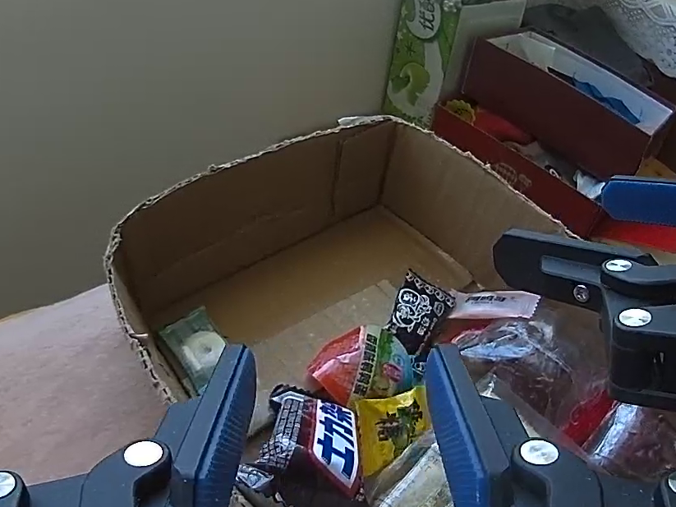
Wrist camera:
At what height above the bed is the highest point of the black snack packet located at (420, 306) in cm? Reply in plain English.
The top of the black snack packet located at (420, 306) is 2.1 cm above the bed.

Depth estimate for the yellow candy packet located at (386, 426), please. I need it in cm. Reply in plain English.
The camera depth at the yellow candy packet located at (386, 426) is 17.7 cm.

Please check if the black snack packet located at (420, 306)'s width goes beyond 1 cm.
Yes

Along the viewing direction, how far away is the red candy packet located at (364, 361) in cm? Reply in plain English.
The camera is separated from the red candy packet located at (364, 361) by 20.0 cm.

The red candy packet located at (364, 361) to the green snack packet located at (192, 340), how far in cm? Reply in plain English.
The straight-line distance between the red candy packet located at (364, 361) and the green snack packet located at (192, 340) is 7.5 cm.

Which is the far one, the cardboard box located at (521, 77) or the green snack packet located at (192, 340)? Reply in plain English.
Looking at the cardboard box located at (521, 77) and the green snack packet located at (192, 340), the one further back is the cardboard box.

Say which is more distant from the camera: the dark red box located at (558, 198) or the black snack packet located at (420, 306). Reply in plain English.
Between the dark red box located at (558, 198) and the black snack packet located at (420, 306), the more distant from the lens is the dark red box.

